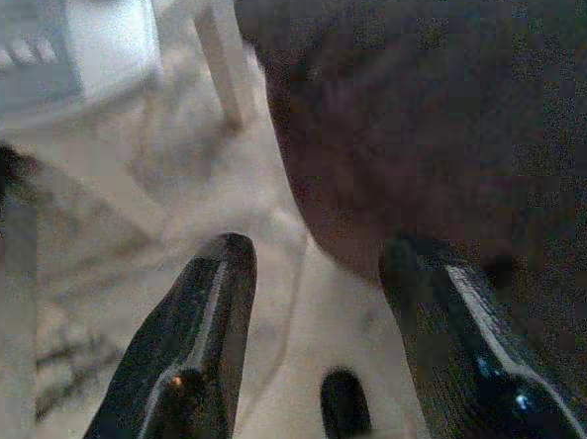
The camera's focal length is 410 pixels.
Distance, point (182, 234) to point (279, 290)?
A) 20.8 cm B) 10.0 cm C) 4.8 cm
A
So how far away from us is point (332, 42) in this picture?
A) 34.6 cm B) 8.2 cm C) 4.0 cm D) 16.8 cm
D
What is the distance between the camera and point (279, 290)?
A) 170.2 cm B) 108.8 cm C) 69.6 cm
C
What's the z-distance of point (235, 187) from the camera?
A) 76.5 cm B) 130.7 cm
A
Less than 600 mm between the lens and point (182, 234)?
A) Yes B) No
B
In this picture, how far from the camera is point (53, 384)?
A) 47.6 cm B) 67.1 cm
B
